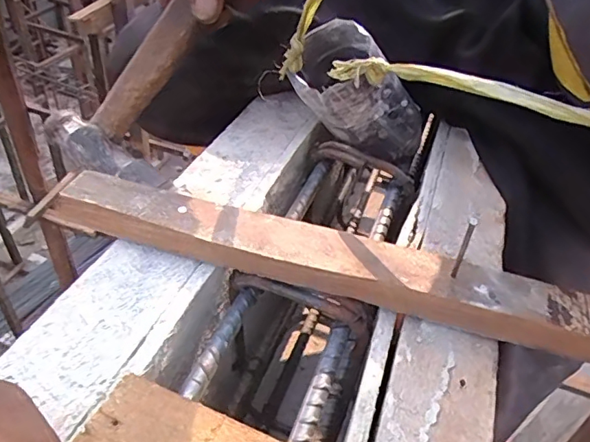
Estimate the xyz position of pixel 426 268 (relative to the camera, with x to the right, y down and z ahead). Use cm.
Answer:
(7.2, 2.6, 27.8)

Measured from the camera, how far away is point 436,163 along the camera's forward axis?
15.53 inches

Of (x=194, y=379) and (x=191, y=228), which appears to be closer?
(x=194, y=379)

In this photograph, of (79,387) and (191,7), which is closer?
(79,387)

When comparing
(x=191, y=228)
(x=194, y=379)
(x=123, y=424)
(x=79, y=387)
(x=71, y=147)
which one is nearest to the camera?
(x=123, y=424)

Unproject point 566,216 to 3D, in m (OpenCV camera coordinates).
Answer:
(0.206, -0.003, 0.391)

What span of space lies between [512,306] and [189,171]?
0.224 meters

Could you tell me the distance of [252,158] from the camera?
0.379m

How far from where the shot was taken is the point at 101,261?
0.940 feet

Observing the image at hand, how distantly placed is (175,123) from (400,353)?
29.1cm

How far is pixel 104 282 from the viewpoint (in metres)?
0.276

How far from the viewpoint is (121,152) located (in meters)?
0.336

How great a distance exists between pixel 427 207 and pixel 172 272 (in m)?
0.180

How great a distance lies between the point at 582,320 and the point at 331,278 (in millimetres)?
128

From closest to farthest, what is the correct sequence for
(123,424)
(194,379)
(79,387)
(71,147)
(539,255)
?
(123,424) < (79,387) < (194,379) < (71,147) < (539,255)

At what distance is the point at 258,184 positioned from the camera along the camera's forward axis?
355 millimetres

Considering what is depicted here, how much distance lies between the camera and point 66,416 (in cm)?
21.8

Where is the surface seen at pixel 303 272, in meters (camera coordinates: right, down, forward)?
(0.005, 0.028, 0.276)

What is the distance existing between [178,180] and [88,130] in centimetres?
6.7

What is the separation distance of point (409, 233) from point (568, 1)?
15.4cm

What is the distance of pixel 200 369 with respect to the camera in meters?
0.262

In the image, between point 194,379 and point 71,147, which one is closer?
point 194,379

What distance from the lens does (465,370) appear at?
258 millimetres
